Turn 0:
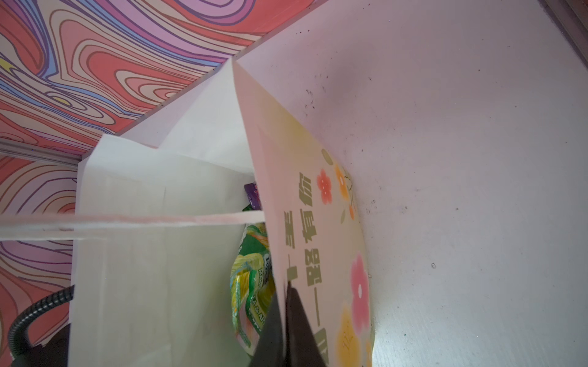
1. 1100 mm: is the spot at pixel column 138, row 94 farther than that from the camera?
nope
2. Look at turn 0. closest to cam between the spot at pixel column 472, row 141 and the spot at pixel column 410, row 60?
the spot at pixel column 472, row 141
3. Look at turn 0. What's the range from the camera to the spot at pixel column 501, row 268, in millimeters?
233 mm
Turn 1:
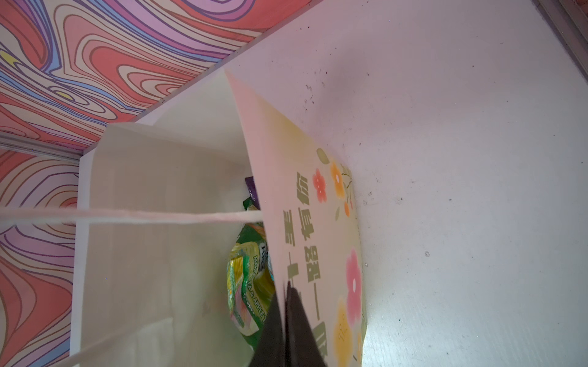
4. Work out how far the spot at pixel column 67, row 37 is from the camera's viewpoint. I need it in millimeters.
415 mm
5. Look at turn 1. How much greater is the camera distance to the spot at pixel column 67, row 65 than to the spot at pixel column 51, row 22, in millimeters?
79 mm
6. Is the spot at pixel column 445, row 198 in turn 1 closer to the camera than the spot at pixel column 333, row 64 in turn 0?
yep
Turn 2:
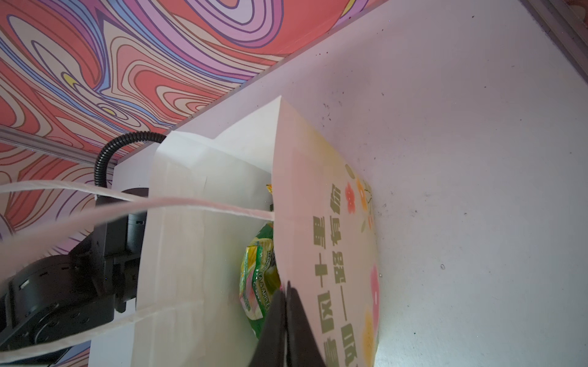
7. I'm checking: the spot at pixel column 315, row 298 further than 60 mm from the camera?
yep
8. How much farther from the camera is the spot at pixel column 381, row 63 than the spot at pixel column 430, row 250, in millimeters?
99 mm
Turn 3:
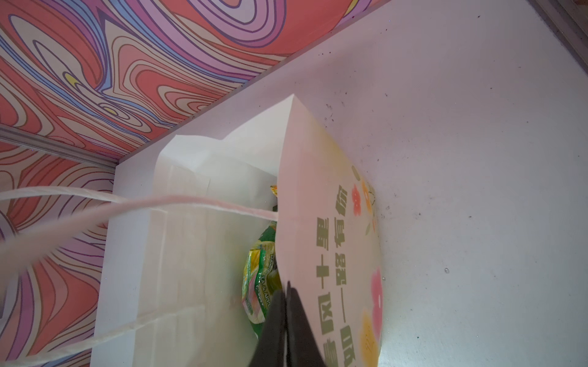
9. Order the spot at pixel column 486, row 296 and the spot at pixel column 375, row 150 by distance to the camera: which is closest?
the spot at pixel column 486, row 296
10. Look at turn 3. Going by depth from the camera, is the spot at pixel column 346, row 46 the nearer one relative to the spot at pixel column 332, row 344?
nope
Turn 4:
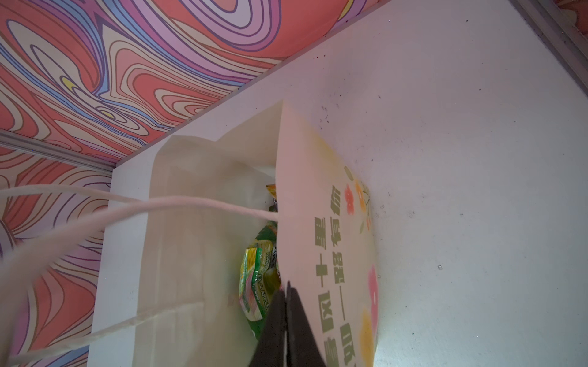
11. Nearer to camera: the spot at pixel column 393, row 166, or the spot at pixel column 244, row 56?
the spot at pixel column 393, row 166
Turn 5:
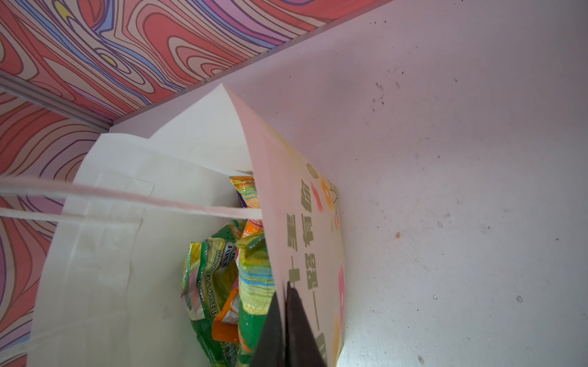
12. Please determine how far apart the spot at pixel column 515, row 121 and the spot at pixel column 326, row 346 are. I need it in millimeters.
348 mm
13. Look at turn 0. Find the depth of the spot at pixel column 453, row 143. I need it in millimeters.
271 mm
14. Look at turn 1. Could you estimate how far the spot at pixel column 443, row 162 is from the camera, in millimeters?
278 mm
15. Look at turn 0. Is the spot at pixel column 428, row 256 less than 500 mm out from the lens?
yep
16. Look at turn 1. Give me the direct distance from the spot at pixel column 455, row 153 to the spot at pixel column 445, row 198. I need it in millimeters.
59 mm
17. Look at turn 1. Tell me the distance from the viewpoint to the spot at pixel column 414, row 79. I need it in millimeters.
309 mm
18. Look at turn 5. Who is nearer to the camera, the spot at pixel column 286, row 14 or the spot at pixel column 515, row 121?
the spot at pixel column 515, row 121
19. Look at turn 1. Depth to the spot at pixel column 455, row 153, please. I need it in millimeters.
274 mm
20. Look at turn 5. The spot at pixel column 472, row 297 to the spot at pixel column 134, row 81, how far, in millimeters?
810 mm
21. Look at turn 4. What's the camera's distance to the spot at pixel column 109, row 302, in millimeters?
597 mm
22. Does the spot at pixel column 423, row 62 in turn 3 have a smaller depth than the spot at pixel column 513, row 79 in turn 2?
nope
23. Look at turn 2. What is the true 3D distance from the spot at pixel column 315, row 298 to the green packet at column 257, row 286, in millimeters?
111 mm
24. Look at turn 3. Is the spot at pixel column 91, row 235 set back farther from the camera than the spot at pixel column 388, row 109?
yep
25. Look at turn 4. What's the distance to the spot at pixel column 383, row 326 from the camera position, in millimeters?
288 mm
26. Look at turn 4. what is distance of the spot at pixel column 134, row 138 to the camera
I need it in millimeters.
708 mm
